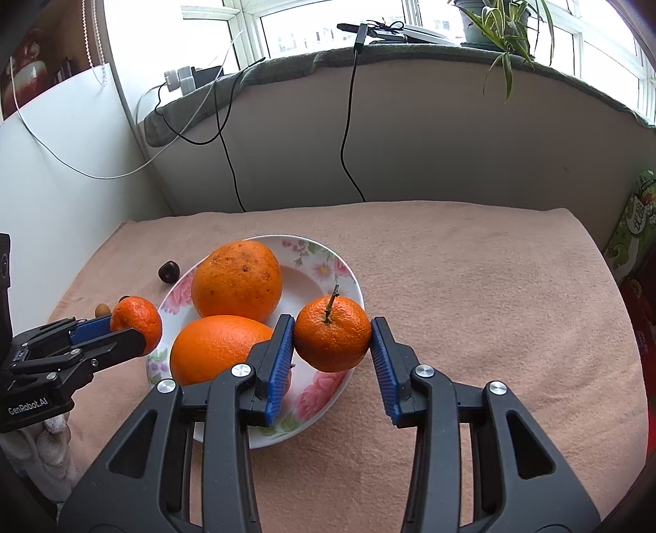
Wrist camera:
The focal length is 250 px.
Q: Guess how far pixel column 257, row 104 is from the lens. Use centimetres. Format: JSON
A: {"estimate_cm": 35.0}
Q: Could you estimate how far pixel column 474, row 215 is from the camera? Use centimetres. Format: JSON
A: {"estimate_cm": 24.8}
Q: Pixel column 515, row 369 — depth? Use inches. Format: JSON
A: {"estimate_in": 5.0}
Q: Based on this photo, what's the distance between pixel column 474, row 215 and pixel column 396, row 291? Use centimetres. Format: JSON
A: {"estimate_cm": 14.1}
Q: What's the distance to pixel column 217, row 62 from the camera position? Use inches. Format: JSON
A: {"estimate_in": 28.0}
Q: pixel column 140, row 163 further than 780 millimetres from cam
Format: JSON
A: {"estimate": false}
